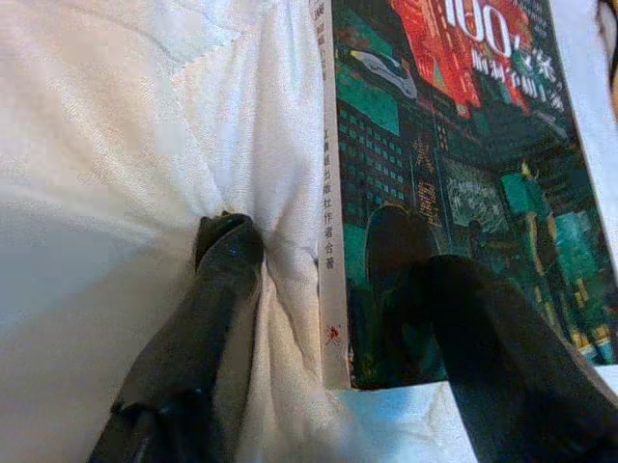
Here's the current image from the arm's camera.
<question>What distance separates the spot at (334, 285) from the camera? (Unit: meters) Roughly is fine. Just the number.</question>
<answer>0.09</answer>
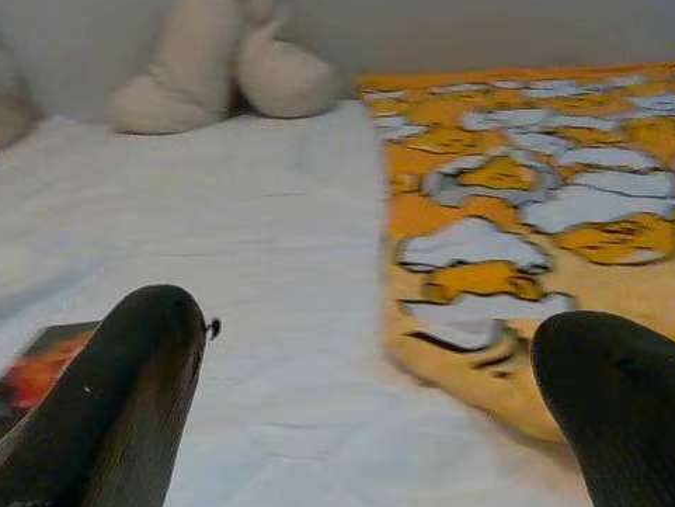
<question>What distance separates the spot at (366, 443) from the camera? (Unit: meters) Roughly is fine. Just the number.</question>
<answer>0.36</answer>
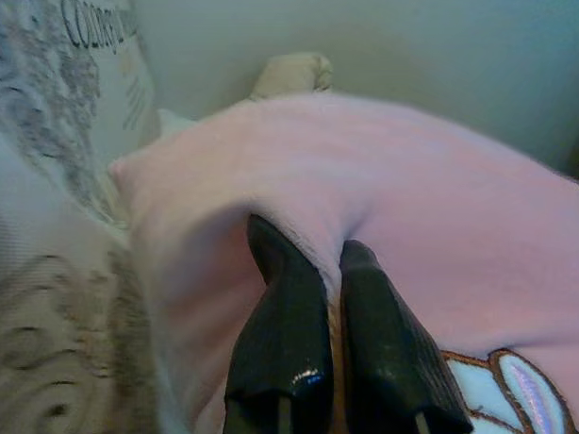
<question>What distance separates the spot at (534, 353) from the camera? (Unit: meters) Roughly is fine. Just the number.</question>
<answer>0.10</answer>
